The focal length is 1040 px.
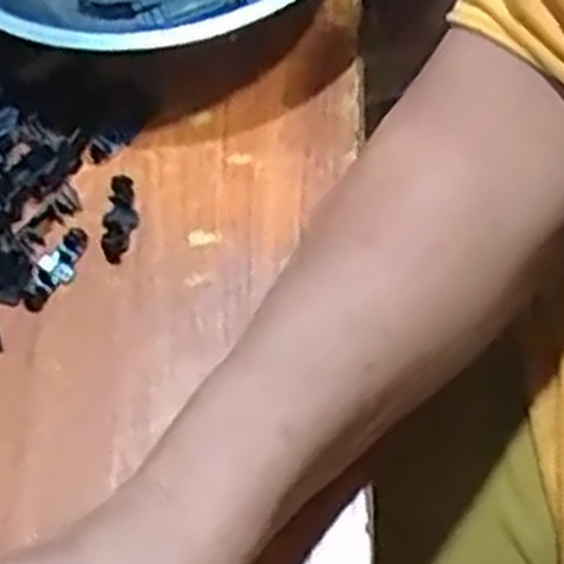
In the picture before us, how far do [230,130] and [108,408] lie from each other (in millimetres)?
122

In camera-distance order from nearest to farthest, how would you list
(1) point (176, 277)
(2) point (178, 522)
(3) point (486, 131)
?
1. (2) point (178, 522)
2. (3) point (486, 131)
3. (1) point (176, 277)

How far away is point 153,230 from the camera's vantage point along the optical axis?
1.338ft

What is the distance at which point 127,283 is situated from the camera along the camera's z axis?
39.9 centimetres

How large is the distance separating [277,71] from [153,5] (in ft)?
0.201

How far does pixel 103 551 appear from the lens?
283 millimetres

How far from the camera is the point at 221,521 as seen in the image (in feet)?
0.959

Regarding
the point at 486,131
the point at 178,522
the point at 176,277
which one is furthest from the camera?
the point at 176,277

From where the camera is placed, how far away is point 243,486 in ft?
0.974

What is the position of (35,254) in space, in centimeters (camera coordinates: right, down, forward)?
(-9.4, -1.1, 40.1)

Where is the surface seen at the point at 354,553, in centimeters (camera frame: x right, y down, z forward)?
(2.3, 8.7, 35.3)

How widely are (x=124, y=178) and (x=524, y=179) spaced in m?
0.157

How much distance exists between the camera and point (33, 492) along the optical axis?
369 mm

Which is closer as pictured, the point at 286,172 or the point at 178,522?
the point at 178,522

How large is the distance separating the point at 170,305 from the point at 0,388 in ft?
0.223

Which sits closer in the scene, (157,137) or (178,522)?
(178,522)

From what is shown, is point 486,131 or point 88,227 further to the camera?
point 88,227

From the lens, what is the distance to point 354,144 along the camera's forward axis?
1.363 feet

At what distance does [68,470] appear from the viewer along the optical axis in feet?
1.220

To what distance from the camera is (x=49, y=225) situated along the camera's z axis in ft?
1.342

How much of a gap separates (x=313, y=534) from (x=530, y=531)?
146 mm

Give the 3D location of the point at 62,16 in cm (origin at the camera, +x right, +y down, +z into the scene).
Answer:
(-9.7, -11.7, 45.0)

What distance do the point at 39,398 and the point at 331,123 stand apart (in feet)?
0.510
